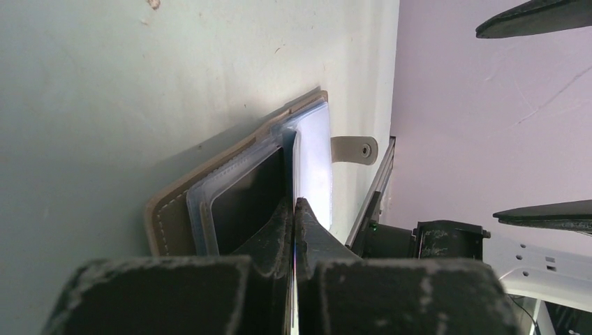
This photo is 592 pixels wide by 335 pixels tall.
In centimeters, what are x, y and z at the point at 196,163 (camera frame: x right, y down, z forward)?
(-3.6, -0.2, 10.7)

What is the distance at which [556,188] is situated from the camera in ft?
1.922

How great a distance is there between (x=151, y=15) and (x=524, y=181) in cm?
72.8

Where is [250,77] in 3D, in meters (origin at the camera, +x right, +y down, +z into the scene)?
(-0.020, -0.040, 0.132)

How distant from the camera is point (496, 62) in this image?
1.763 feet

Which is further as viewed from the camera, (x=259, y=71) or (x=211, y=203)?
(x=259, y=71)

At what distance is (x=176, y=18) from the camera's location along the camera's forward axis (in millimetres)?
91

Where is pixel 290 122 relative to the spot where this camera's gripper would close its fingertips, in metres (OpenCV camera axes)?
(-0.002, -0.041, 0.004)

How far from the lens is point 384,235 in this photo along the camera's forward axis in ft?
1.368

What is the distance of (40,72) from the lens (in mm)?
62

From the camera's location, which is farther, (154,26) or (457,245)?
(457,245)

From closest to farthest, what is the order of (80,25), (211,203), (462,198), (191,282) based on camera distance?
(191,282), (80,25), (211,203), (462,198)

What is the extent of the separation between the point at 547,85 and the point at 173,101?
2.149 ft

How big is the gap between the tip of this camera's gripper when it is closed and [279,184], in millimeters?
13

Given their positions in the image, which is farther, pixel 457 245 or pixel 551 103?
pixel 551 103

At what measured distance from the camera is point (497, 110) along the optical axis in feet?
1.874

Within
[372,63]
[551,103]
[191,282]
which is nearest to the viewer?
[191,282]

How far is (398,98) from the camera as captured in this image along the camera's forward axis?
2.081ft

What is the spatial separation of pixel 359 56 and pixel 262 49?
0.629 ft

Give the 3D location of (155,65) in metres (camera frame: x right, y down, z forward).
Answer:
(-0.041, -0.030, 0.087)

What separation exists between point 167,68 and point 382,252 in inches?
14.80

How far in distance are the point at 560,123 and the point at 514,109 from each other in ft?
0.255

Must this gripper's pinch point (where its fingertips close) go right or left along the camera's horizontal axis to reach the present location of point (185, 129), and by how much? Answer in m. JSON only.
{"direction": "left", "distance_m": 0.036}

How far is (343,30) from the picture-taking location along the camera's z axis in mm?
240

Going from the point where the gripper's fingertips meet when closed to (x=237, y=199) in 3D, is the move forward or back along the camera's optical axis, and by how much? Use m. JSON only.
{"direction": "back", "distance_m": 0.034}

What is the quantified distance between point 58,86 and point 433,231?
1.334ft

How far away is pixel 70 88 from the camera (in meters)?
0.067
